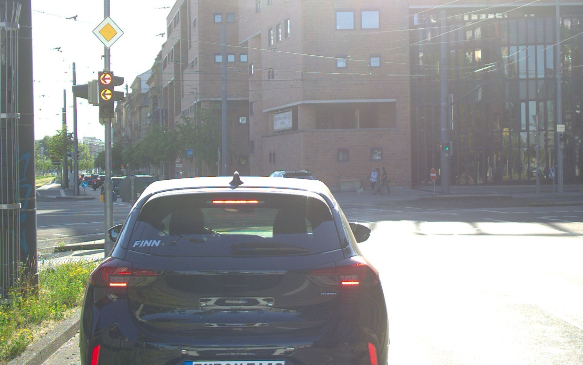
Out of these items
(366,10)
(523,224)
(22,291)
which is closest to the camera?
(22,291)

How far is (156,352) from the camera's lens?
17.4 feet

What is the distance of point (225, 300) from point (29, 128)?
620 cm

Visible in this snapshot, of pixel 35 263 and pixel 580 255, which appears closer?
pixel 35 263

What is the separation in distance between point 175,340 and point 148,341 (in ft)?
0.48

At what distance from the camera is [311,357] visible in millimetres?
5271

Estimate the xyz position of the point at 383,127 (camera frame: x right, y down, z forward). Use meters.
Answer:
(6.72, -3.63, 74.47)

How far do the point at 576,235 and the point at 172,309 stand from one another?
66.3 feet

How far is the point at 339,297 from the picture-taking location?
5401mm

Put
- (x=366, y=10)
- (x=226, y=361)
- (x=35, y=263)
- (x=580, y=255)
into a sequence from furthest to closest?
1. (x=366, y=10)
2. (x=580, y=255)
3. (x=35, y=263)
4. (x=226, y=361)

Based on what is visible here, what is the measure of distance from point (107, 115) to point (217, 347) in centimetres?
1302

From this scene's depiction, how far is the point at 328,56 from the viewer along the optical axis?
7464 centimetres

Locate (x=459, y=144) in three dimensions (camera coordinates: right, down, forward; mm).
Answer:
(10891, -2202, 66545)

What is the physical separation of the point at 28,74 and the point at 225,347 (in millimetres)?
6305

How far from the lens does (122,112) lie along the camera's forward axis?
18.0 meters

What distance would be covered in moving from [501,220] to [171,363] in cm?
2507

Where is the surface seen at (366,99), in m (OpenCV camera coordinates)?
(5.54, -5.68, 74.55)

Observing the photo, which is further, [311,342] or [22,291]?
[22,291]

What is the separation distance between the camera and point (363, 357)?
5357 millimetres

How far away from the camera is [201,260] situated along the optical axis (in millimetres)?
5422

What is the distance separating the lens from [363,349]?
17.5 ft

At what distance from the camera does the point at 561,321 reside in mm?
10521

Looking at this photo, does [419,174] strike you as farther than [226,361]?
Yes
